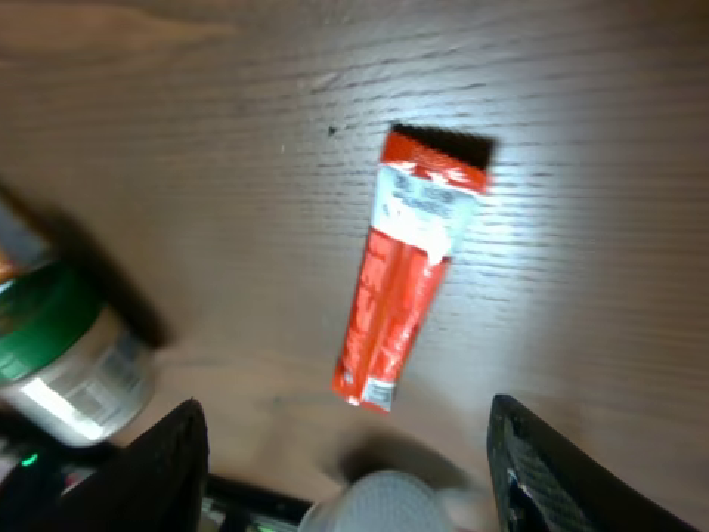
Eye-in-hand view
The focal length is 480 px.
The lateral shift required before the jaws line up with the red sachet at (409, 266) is 2.4 centimetres to the right.
